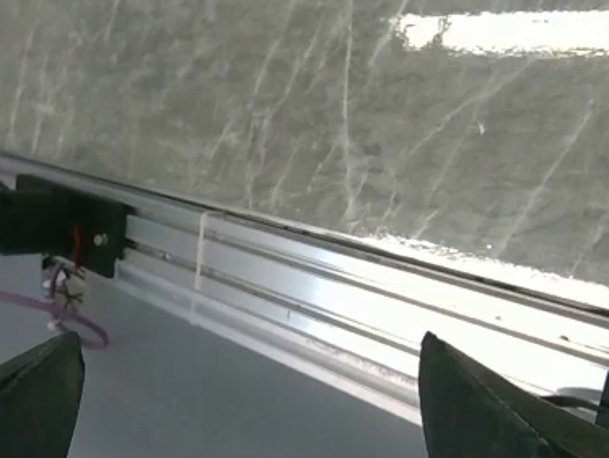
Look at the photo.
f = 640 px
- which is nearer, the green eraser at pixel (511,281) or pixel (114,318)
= green eraser not visible
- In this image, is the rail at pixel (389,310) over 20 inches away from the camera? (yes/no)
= no
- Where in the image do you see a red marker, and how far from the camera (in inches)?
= not in the image
